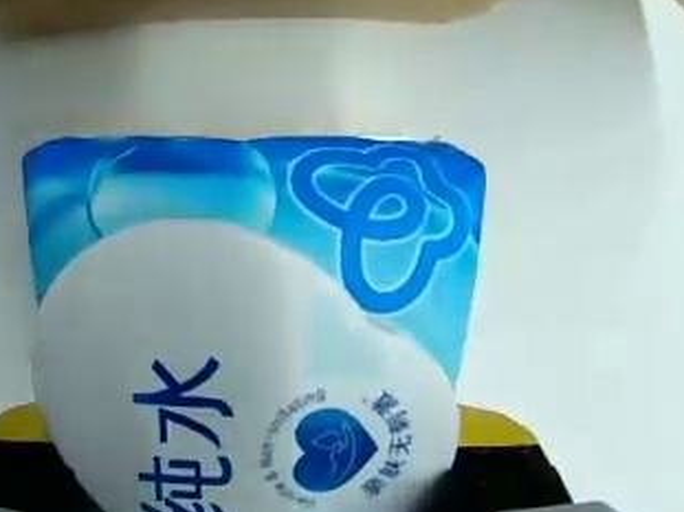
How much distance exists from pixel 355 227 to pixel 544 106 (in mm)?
147

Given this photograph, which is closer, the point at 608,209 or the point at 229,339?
the point at 229,339

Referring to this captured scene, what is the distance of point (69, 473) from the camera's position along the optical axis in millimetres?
64

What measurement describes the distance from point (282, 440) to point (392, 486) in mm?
23

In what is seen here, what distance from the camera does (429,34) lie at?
0.530 feet

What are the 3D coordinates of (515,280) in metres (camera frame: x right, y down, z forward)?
(0.075, 0.012, 0.189)

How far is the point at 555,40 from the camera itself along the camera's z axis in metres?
0.18

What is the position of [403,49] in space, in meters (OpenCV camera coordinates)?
(0.026, -0.075, 0.160)

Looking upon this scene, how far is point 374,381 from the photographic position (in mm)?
72

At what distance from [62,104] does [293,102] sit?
81 millimetres

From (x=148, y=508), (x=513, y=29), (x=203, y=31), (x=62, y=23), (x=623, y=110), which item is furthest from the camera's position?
(x=623, y=110)

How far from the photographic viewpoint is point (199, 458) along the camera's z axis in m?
0.06

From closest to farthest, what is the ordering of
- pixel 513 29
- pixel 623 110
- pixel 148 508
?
pixel 148 508, pixel 513 29, pixel 623 110

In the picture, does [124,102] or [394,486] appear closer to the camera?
[394,486]

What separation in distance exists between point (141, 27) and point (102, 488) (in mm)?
141

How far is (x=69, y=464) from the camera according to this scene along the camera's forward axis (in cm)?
6.2

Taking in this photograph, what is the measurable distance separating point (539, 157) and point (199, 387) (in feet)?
0.56

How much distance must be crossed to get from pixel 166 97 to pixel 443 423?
12.9 centimetres

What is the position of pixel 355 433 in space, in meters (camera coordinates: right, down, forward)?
(0.003, 0.029, 0.071)

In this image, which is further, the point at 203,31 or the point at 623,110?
the point at 623,110

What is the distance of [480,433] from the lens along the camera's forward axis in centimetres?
9.0

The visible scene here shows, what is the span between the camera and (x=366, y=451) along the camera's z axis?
0.235 feet

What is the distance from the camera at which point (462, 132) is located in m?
0.17
